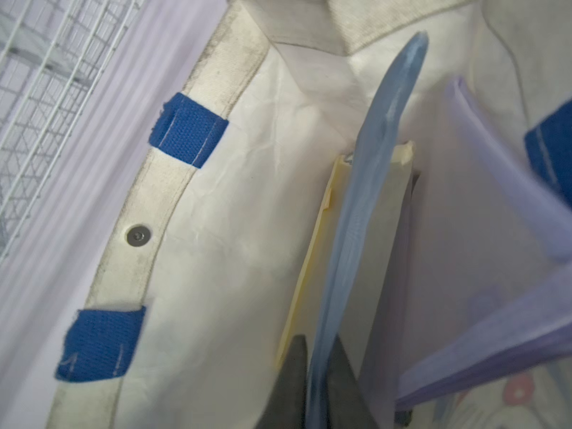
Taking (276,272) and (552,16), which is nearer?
(552,16)

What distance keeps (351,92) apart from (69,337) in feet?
0.709

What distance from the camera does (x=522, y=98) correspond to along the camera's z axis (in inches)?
2.93

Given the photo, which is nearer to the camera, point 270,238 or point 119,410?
point 119,410

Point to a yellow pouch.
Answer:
(320, 241)

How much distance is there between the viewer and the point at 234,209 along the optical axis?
207mm

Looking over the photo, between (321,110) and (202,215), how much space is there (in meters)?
0.123

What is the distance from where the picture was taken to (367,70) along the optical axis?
0.399 feet

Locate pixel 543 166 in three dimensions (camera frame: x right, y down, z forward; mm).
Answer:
(79, -14, 66)

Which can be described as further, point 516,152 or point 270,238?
point 270,238

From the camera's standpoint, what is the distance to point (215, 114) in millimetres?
162

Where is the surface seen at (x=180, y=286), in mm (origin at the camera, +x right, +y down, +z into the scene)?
(-80, 51, 193)

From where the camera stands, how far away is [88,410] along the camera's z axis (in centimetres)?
15.3

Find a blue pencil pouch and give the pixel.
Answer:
(376, 167)

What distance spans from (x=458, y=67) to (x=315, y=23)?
7.3 cm

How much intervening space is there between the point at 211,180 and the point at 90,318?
4.23 inches

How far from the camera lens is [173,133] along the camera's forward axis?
16.0cm

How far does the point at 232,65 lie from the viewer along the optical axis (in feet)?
0.481

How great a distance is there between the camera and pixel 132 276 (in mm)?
175
